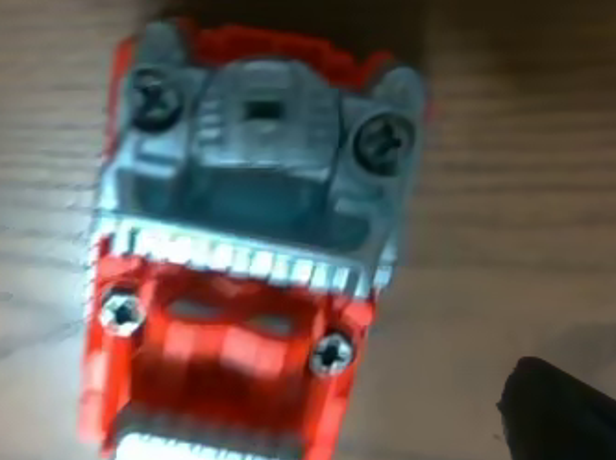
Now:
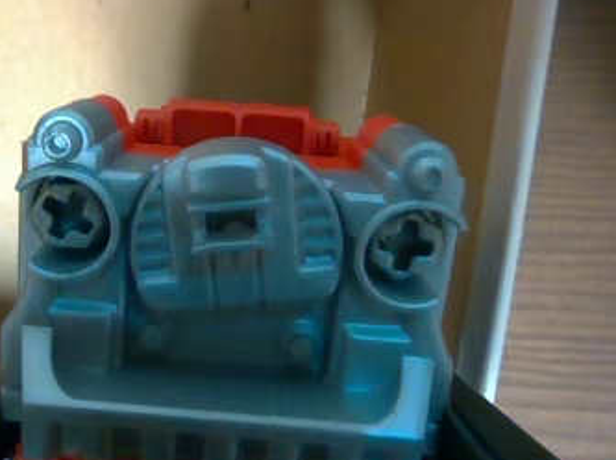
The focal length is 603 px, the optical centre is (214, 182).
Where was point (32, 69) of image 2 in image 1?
out of view
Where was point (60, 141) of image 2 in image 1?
moved
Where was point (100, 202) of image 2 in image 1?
moved
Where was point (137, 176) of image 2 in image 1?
moved
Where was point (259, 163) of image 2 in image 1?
moved
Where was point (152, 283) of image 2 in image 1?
moved
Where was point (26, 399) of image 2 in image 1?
on the gripper
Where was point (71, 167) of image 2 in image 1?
moved
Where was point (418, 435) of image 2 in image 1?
on the gripper
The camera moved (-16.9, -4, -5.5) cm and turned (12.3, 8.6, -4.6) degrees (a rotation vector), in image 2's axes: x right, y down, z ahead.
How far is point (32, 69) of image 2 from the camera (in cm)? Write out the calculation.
Same point in image 1: out of view, so can't triangulate
Estimated depth ≈ 19.5 cm
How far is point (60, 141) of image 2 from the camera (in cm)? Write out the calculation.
Same point in image 1: it moved, so can't triangulate
Estimated depth ≈ 7.2 cm
